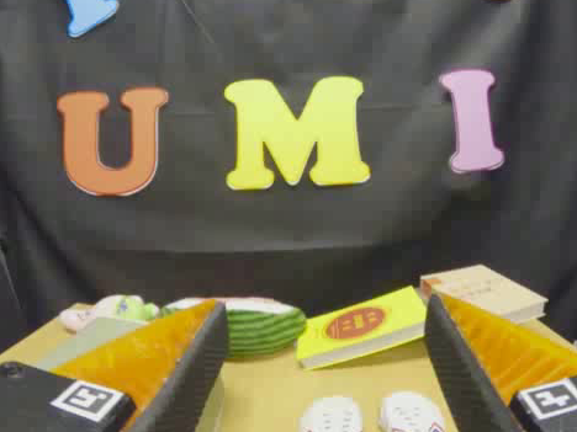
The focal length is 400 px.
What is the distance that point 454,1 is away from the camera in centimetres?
90.7

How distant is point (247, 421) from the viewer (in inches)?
23.04

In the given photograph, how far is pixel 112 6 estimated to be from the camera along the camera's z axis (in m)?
0.934

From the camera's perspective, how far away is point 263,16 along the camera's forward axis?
93.7cm

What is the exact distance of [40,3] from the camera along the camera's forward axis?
3.057ft

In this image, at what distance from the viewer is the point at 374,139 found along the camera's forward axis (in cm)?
98.5

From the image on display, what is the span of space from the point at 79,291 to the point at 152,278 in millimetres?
279

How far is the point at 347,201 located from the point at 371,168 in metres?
0.117

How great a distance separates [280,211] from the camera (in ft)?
3.325

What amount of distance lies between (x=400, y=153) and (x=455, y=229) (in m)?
0.289

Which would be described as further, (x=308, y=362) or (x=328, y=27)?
(x=328, y=27)

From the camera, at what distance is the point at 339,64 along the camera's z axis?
959 mm

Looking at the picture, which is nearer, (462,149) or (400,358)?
(400,358)

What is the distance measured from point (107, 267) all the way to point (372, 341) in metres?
0.745

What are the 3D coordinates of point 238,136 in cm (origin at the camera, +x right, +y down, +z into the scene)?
(-13.0, -23.1, 99.2)

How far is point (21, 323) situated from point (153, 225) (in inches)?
26.60

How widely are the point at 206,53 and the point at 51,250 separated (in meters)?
0.817

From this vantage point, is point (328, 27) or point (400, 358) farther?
point (328, 27)

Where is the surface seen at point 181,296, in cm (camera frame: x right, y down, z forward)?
(-29.0, 26.1, 104.6)

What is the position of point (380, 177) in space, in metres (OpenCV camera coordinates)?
(0.234, -0.109, 0.996)

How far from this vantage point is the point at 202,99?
0.979 meters
